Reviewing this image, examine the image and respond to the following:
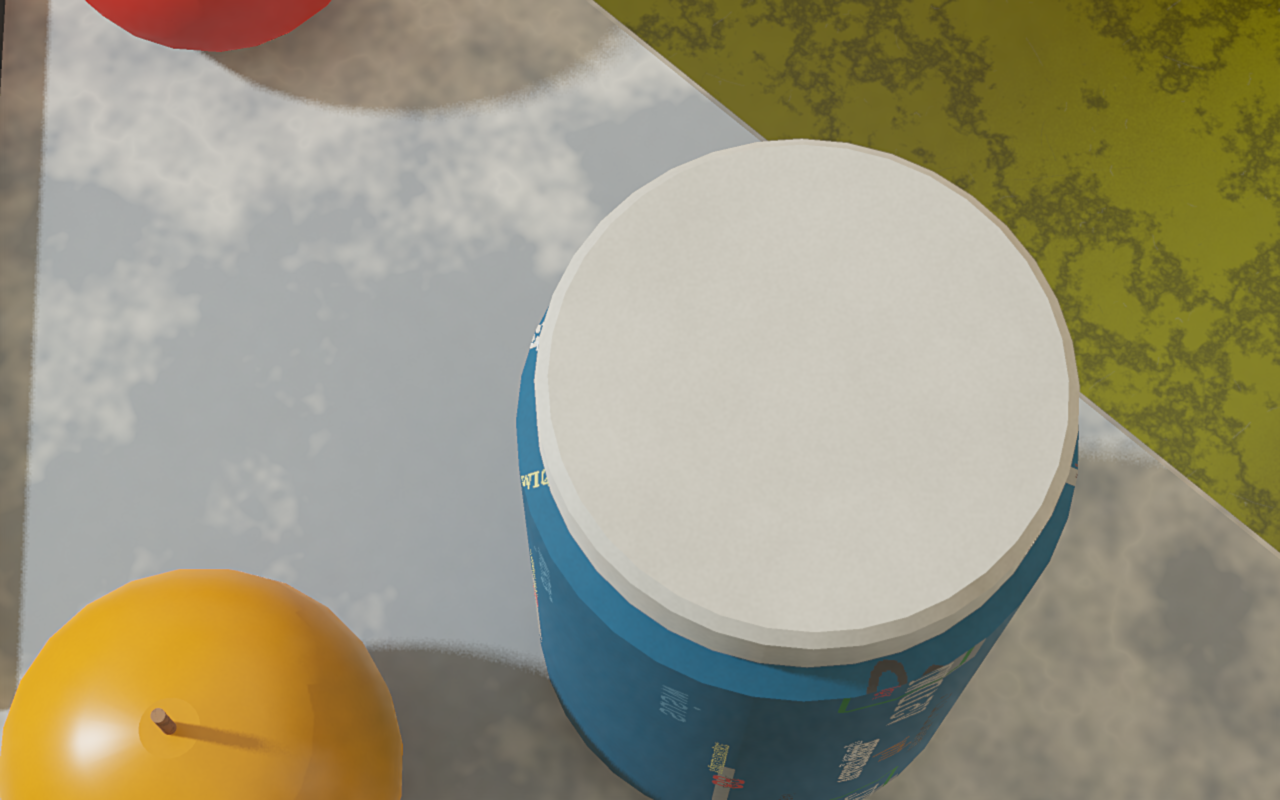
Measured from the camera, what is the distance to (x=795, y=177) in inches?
13.28

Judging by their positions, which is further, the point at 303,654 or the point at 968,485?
the point at 303,654

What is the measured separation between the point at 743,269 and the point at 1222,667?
0.584 ft

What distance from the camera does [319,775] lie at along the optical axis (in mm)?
383

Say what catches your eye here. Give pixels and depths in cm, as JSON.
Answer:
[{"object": "jar", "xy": [789, 468], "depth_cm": 32.1}]

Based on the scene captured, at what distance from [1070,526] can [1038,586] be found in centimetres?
1.5

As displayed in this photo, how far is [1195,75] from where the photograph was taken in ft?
4.872

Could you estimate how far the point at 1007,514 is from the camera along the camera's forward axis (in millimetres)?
318

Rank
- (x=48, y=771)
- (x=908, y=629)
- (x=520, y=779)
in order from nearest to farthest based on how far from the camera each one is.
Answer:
(x=908, y=629)
(x=48, y=771)
(x=520, y=779)

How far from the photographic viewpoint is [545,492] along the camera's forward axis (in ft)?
1.105

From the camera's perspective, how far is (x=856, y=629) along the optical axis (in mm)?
312

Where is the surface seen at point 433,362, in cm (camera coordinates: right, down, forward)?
(-4.5, -0.8, 47.5)

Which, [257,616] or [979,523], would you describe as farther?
[257,616]

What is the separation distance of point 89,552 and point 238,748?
98mm

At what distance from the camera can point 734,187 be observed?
0.337m

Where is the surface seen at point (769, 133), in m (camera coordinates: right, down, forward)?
(0.087, -0.180, 1.466)

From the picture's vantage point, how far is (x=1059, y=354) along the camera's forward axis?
327 mm

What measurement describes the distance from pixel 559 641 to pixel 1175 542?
0.151m
